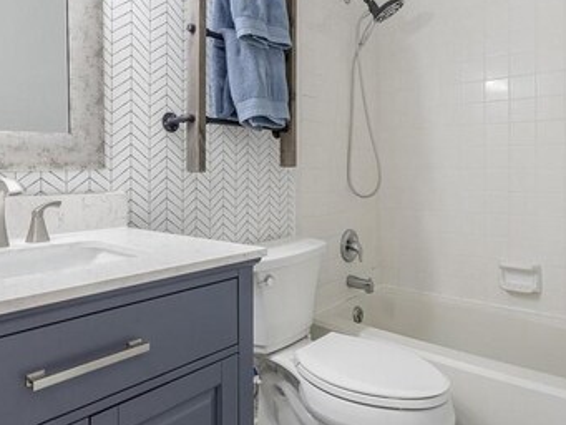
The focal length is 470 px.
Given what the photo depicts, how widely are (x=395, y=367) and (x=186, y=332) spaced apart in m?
0.75

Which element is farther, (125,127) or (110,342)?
(125,127)

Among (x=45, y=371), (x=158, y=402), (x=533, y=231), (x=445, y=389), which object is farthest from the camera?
(x=533, y=231)

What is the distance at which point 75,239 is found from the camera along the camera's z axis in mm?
1069

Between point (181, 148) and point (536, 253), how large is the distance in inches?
60.8

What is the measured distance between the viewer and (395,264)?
241 cm

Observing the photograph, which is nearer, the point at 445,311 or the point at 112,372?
the point at 112,372

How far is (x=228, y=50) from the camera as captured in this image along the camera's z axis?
4.68 feet

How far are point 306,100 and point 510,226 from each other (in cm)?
104

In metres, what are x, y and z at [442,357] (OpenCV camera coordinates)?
(0.50, 0.46, 1.57)

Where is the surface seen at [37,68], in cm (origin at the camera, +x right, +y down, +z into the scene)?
(-60, -35, 109)

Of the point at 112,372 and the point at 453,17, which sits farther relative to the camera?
the point at 453,17

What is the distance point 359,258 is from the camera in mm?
2181

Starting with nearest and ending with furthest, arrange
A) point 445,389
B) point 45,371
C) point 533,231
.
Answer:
point 45,371, point 445,389, point 533,231

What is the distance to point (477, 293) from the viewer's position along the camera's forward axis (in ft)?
7.15

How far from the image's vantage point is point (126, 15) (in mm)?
1242

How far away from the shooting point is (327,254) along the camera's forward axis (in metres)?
2.04

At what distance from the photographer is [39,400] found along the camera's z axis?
64 cm

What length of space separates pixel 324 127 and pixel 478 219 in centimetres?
82

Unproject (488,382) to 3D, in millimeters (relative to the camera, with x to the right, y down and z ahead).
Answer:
(613, 504, 1498)

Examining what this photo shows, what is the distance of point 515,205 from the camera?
2.07m

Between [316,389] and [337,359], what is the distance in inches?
4.3

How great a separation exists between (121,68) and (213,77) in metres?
0.31
